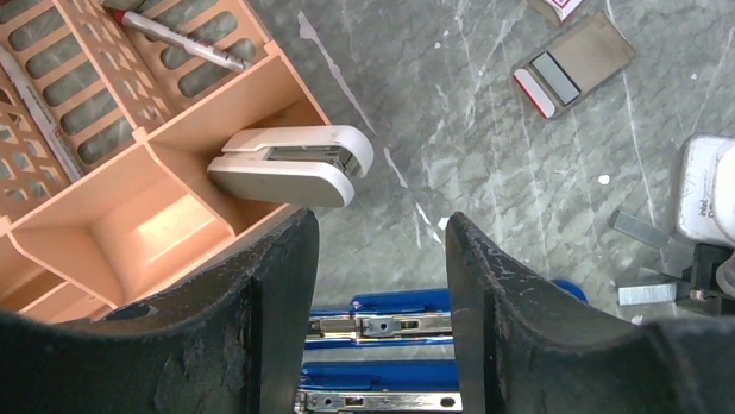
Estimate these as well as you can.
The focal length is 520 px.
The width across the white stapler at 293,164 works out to four centimetres.
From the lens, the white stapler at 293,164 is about twenty-seven centimetres away.
